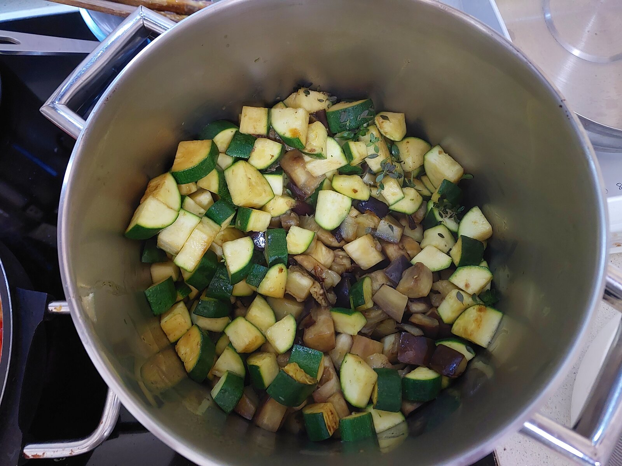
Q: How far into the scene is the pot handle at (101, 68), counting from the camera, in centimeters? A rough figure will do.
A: 25 cm.
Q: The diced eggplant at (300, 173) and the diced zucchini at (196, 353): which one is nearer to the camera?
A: The diced zucchini.
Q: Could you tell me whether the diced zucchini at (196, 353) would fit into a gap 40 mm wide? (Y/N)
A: Y.
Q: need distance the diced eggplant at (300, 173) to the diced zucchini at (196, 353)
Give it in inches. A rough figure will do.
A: 5 in.
